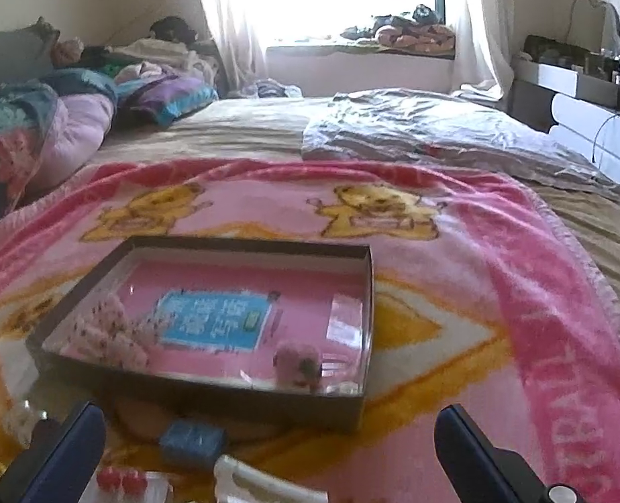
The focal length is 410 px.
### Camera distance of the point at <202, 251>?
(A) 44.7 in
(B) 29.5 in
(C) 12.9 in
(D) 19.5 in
D

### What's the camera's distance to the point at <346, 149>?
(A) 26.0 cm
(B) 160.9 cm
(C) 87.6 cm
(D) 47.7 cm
C

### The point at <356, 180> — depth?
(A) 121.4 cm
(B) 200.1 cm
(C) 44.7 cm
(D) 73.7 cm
D

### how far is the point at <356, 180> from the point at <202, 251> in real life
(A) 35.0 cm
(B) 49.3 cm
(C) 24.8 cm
A

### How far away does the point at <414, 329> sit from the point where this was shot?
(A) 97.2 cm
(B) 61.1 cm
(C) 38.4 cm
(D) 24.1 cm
C

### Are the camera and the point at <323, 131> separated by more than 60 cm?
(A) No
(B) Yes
B

